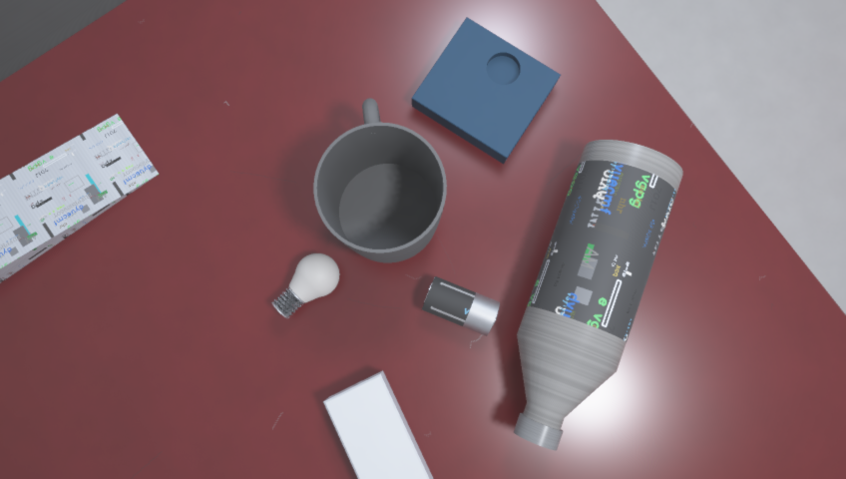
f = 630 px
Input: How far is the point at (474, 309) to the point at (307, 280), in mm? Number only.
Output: 117
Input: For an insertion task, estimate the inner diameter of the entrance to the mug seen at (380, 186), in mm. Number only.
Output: 76
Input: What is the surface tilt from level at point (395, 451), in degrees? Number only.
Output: 0
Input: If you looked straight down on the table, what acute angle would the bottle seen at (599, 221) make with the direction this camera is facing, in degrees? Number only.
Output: 21
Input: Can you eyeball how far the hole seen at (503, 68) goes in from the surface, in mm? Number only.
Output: 6
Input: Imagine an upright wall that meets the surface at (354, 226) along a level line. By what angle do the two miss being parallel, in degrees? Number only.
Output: 90
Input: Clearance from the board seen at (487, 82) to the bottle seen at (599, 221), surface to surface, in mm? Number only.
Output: 43
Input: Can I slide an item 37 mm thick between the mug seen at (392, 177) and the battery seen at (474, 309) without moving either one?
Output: No.
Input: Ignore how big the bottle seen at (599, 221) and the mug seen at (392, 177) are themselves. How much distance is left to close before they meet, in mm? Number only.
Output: 76
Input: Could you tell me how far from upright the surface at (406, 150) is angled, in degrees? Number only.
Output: 1
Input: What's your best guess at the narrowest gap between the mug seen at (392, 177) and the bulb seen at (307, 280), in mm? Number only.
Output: 15
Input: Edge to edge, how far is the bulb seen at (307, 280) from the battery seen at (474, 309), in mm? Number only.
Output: 62
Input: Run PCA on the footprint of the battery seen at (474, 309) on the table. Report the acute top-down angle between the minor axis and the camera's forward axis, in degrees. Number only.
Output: 22
